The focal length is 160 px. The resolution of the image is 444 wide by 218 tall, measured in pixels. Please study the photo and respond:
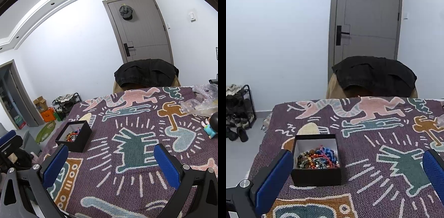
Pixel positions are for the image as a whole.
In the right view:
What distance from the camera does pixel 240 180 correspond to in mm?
1074

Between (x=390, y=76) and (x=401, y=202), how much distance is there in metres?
0.691

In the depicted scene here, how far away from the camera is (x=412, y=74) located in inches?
32.83

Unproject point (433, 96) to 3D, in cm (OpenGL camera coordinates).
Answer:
(89.8, 11.0, -120.7)

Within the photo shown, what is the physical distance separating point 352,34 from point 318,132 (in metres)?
1.508

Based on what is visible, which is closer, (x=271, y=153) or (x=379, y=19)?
(x=271, y=153)

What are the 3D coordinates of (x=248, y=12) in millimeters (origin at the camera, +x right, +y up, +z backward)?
(-1047, 1084, -1334)

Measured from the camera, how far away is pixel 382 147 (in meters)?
0.417

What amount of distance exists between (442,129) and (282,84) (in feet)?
5.689

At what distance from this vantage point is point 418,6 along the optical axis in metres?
1.191

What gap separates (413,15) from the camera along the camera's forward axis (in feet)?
4.333

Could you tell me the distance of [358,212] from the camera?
0.245 meters

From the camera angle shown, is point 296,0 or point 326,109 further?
point 296,0

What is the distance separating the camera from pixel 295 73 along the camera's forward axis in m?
1.772

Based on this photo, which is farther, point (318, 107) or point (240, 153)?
point (240, 153)

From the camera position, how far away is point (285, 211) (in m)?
0.240

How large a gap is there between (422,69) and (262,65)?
1.779 metres
